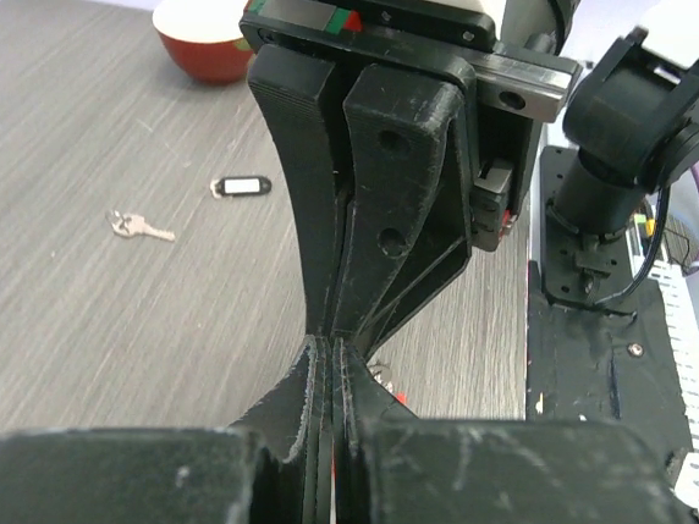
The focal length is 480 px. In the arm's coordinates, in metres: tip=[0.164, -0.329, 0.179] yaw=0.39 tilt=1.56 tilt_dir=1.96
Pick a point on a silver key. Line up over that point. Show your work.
Silver key: at (130, 226)
Spot straight below the gripper: (326, 502)
Gap right in the image ≈ -0.167 m
Gap up in the image ≈ 0.212 m
Image right, in the arm's axes = (cos(yaw), sin(yaw)) = (cos(0.39), sin(0.39)) = (0.925, 0.380)
Image up, in the arm's axes = (-sin(yaw), cos(yaw)) = (-0.380, 0.925)
Move = gap right × image right + gap up × image up = -0.167 × (0.925, 0.380) + 0.212 × (-0.380, 0.925) = (-0.235, 0.133) m
Target = tip + move = (0.164, -0.329) + (-0.235, 0.133) = (-0.071, -0.196) m
Distance to move = √((-0.235)² + 0.133²) = 0.270 m
Already lined up (within 0.02 m)? 0.270 ≥ 0.02, so no
